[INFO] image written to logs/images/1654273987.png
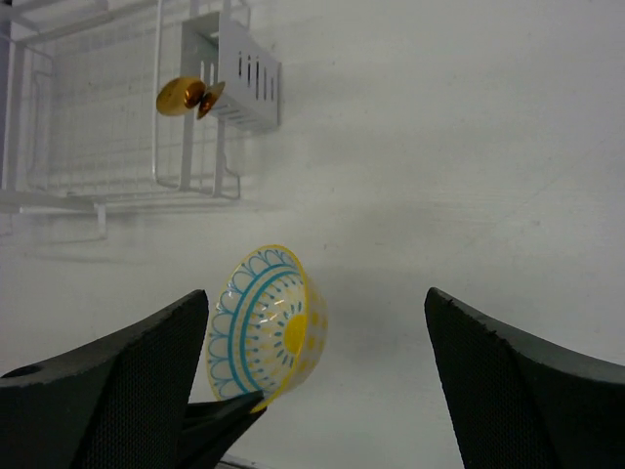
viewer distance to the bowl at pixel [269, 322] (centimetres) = 31.2
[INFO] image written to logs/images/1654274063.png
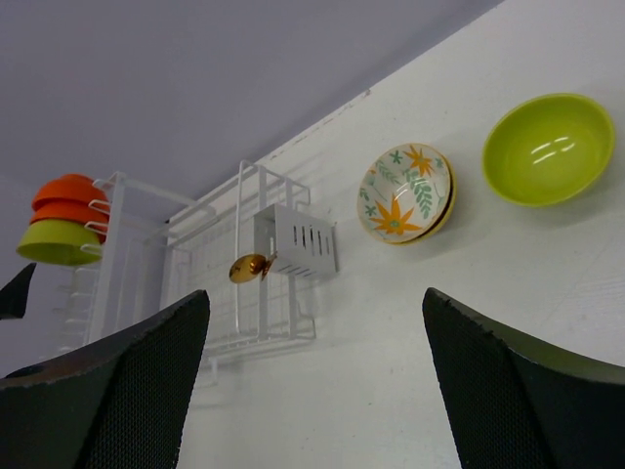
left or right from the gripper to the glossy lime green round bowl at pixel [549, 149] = right
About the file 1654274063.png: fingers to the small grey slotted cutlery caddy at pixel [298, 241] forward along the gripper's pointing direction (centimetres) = 25.1
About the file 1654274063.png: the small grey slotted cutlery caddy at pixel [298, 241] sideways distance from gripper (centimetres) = left: 2.9
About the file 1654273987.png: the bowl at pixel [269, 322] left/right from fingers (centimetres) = left: 4.0
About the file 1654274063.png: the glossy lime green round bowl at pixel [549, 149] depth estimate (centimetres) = 38.6
